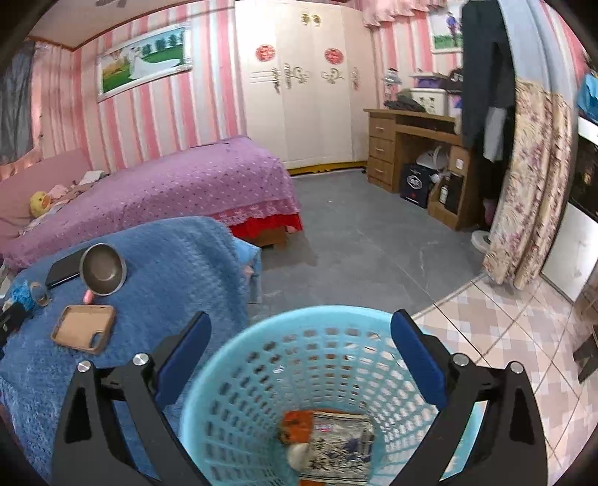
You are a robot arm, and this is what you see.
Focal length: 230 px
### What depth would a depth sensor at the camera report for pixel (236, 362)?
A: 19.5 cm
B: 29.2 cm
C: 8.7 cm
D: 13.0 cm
A: 19.5 cm

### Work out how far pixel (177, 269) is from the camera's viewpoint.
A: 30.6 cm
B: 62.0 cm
A: 30.6 cm

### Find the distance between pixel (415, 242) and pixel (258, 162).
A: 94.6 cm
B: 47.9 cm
A: 94.6 cm

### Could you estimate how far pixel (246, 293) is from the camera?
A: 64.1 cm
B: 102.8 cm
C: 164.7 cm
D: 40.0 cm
D: 40.0 cm

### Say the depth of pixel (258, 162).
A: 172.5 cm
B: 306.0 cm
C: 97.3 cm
C: 97.3 cm

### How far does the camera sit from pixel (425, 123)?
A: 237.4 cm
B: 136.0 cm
B: 136.0 cm

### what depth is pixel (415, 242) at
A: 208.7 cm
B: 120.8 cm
B: 120.8 cm

